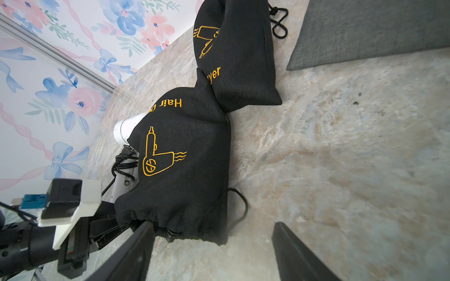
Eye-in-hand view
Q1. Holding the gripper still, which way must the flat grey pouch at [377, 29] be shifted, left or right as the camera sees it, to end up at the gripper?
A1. left

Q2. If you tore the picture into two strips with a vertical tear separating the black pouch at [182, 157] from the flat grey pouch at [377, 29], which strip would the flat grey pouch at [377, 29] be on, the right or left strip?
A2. right

